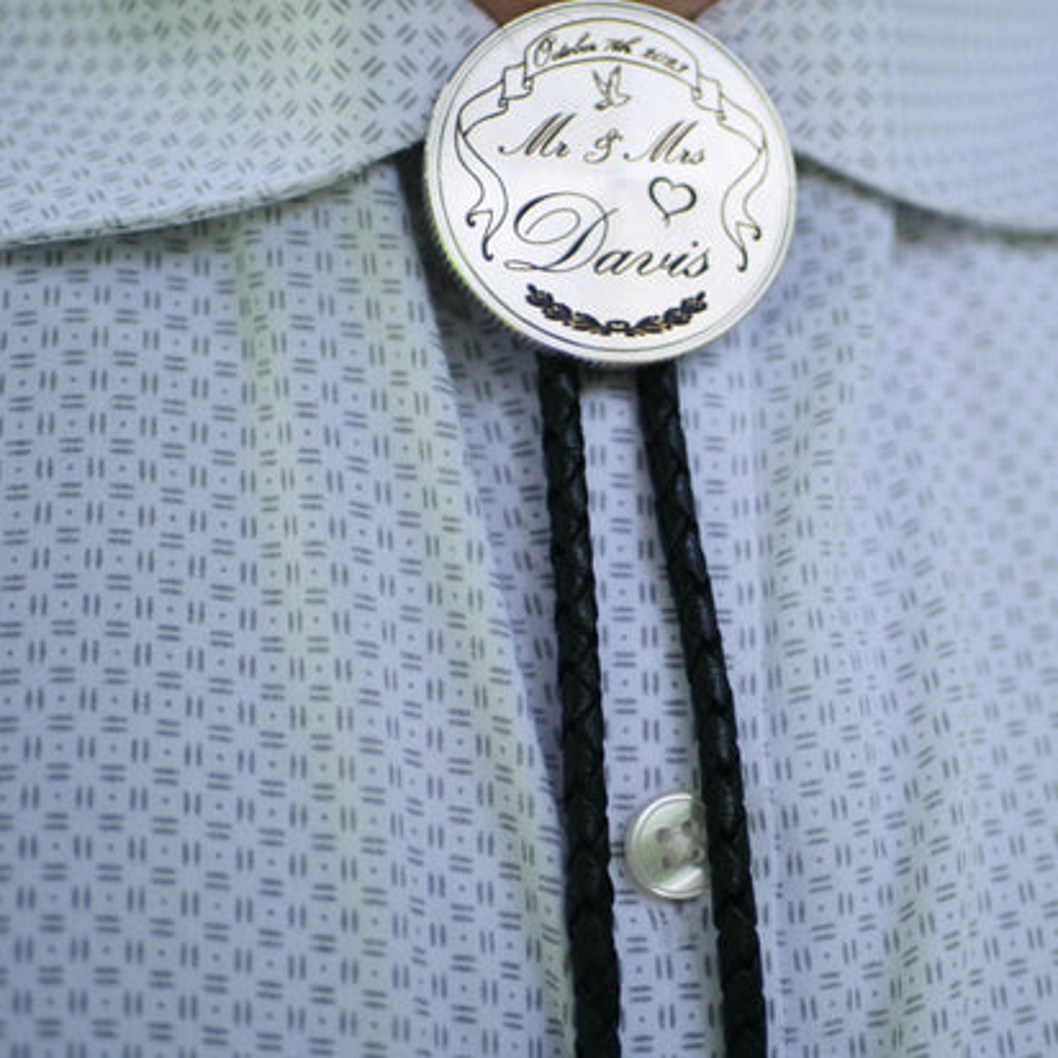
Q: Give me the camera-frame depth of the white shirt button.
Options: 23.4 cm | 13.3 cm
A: 23.4 cm
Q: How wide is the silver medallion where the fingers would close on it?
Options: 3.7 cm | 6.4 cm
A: 3.7 cm
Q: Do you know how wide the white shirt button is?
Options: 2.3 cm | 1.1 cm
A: 1.1 cm
